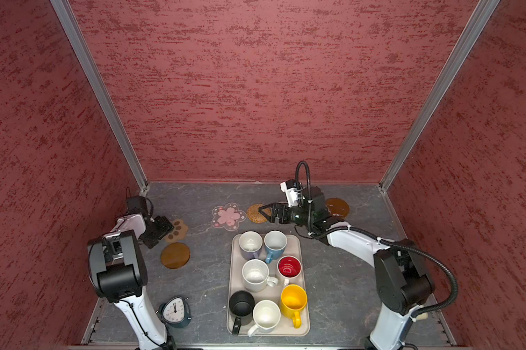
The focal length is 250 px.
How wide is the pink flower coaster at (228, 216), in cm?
15.2
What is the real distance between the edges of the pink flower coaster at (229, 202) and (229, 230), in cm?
14.2
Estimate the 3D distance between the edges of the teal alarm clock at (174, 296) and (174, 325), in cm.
8.8
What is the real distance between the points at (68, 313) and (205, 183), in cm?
72.7
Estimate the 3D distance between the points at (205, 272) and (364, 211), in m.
0.74
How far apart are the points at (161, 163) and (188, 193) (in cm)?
18.4
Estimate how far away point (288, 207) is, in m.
0.83
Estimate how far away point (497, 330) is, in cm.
69.8
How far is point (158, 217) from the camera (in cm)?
93.0
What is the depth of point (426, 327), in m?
0.83
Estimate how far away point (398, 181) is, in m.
1.17
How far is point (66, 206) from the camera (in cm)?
76.7
